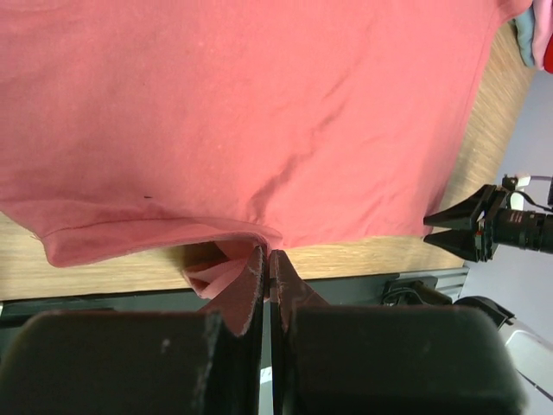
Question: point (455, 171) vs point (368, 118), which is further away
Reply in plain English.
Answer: Of the pair point (455, 171) and point (368, 118), the one farther out is point (455, 171).

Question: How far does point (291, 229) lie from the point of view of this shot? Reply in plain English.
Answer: From the viewpoint of this photo, point (291, 229) is 35.5 centimetres away.

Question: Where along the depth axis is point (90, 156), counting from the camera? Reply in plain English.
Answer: Point (90, 156) is at a depth of 21.1 centimetres.

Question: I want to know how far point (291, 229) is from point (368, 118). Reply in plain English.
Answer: Point (368, 118) lies at a distance from point (291, 229) of about 15.4 centimetres.

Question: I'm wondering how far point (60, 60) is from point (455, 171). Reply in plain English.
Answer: A straight line from point (455, 171) to point (60, 60) would be 59.9 centimetres long.

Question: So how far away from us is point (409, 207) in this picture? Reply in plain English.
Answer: The depth of point (409, 207) is 51.6 centimetres.

